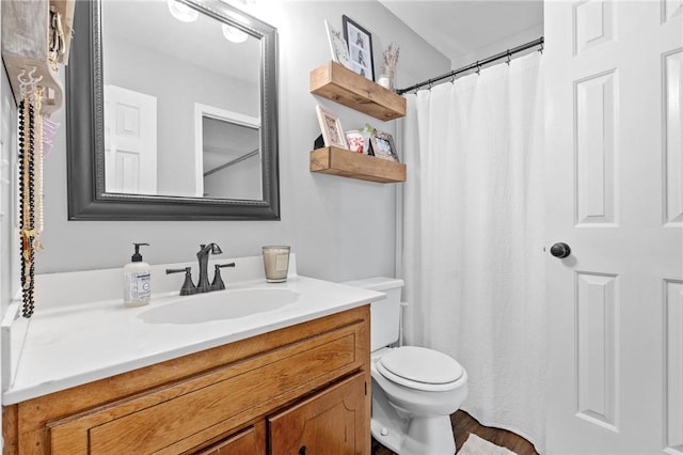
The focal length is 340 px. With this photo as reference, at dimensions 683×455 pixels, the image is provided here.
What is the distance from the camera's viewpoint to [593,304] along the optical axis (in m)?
1.37

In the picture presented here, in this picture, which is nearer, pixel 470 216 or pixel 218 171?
pixel 218 171

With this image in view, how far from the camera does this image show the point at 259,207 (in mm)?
1467

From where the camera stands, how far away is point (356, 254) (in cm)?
191

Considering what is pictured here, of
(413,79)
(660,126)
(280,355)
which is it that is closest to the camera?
(280,355)

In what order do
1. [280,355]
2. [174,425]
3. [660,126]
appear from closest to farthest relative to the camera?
[174,425], [280,355], [660,126]

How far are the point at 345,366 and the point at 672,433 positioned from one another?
1.22 m

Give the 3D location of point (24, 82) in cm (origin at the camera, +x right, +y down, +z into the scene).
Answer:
(-57, -26, 61)

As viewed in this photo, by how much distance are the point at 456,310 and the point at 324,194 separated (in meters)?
0.98

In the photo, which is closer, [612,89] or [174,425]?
[174,425]

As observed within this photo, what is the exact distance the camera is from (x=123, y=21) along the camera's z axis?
114 centimetres

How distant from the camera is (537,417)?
161cm

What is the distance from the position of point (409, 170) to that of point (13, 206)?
5.85 ft

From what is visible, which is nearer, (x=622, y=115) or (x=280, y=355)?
(x=280, y=355)

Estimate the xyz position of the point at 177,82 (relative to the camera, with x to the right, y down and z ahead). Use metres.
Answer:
(-0.61, -0.54, 1.26)

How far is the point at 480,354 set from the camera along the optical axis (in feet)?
5.89

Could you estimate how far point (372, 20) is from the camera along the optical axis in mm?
2045

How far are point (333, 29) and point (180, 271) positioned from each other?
4.68ft

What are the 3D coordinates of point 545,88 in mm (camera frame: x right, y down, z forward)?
(918, -625, 1519)

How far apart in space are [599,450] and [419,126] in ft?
5.75

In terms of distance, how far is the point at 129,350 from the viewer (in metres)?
0.68

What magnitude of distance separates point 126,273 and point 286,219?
2.34ft

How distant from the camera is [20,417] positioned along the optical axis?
0.55m
